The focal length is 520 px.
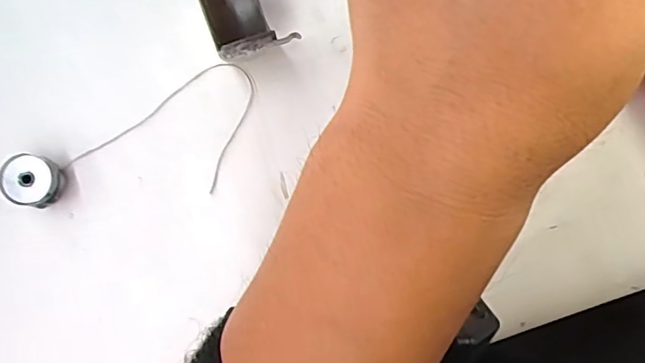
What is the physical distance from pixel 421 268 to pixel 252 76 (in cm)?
15.4

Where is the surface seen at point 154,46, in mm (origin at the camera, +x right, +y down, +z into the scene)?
(-85, -68, 261)

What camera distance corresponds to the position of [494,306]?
0.781 feet

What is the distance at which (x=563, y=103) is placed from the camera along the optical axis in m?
0.11

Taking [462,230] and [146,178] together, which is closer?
[462,230]

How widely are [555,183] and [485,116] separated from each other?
0.16 meters

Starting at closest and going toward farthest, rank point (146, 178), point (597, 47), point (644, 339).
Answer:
point (597, 47) < point (146, 178) < point (644, 339)

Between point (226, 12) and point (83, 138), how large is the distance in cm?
9.1

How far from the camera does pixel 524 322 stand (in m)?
0.24

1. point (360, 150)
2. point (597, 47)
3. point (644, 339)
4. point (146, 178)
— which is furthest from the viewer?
point (644, 339)

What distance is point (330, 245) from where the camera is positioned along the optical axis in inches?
5.15

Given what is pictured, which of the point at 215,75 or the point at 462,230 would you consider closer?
the point at 462,230

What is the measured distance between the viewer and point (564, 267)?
245mm

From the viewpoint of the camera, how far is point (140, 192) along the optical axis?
241 millimetres

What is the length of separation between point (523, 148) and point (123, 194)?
0.19 metres

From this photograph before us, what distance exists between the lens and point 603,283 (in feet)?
0.80

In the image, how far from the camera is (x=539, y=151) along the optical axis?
0.12 meters

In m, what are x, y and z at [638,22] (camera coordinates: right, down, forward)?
(0.062, -0.031, 0.102)

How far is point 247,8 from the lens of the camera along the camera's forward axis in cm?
25.0

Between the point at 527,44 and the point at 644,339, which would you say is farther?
the point at 644,339

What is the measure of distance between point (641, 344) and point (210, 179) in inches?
13.77

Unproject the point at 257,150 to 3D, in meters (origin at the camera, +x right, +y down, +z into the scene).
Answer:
(-0.030, -0.014, 0.240)
